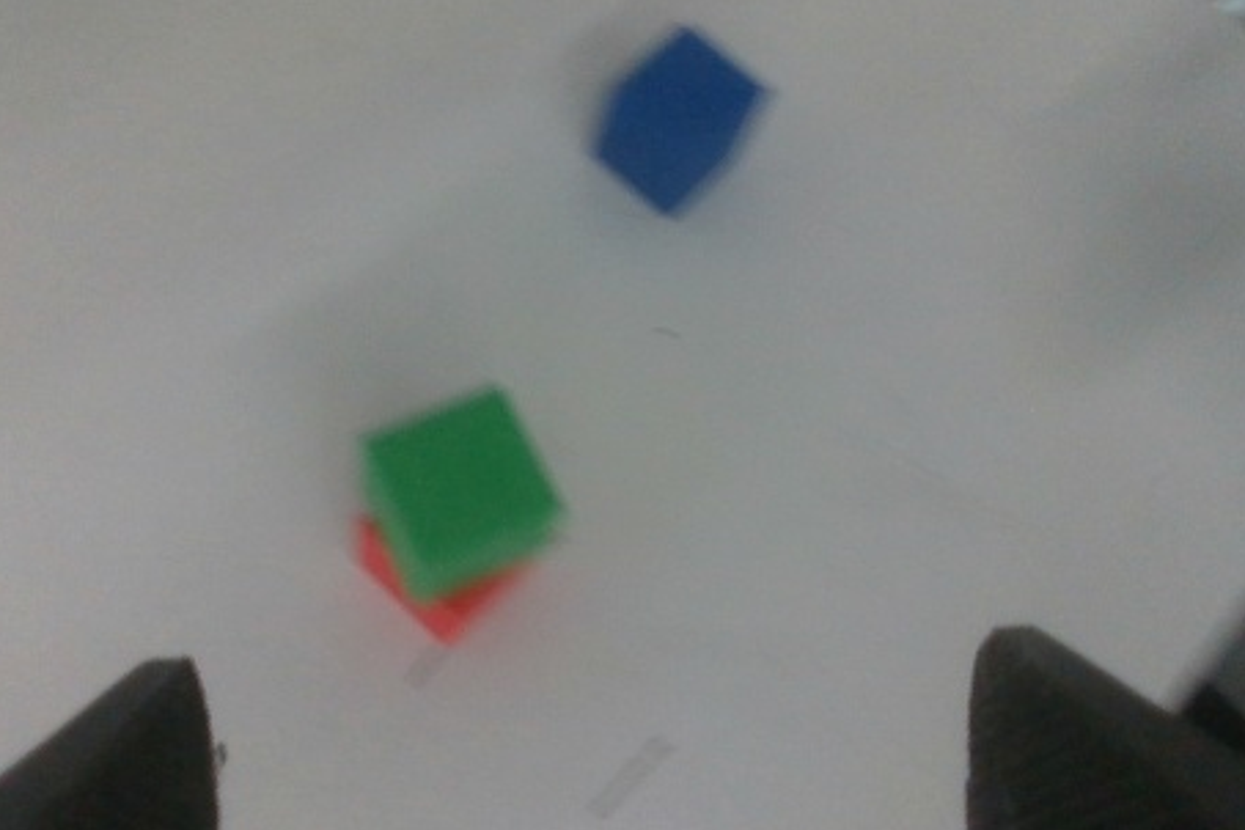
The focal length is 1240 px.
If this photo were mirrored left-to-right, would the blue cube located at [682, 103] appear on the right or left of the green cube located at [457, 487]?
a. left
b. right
a
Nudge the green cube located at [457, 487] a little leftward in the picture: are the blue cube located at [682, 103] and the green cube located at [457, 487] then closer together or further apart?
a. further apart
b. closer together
a
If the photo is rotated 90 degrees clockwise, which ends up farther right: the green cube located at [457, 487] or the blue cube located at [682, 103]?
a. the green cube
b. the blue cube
b
